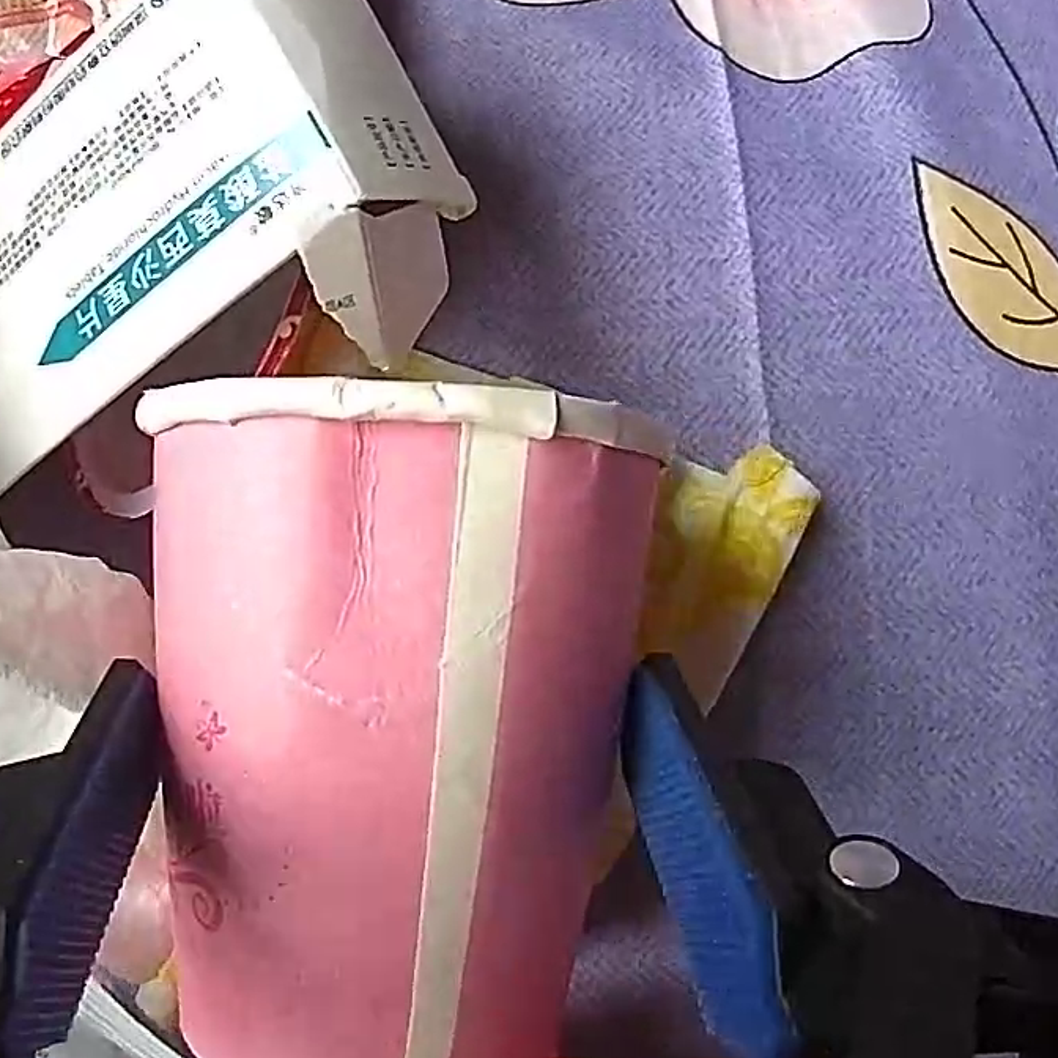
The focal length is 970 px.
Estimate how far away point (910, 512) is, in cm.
15.4
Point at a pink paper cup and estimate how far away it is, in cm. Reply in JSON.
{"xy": [394, 577], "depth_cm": 9.6}
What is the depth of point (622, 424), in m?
0.099
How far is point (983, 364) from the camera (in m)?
0.157
